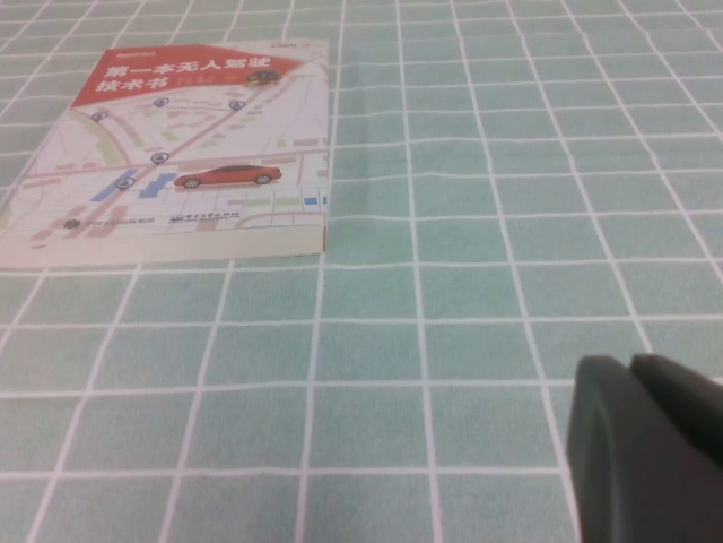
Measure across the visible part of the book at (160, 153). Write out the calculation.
Physical size ≈ 18.5 cm
Opposite edges: (35, 159), (326, 146)
Apparent size = √((326 − 35)² + (159 − 146)²) = 291 px
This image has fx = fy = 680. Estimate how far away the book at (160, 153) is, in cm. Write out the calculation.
Distance = focal length × physical size / apparent size = 680 × 18.5 / 291 = 43.2 cm
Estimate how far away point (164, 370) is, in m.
0.295
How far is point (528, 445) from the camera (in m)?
0.261
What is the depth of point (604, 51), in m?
0.522
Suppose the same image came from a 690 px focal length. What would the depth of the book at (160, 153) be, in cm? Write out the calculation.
Distance = focal length × physical size / apparent size = 690 × 18.5 / 291 = 43.9 cm
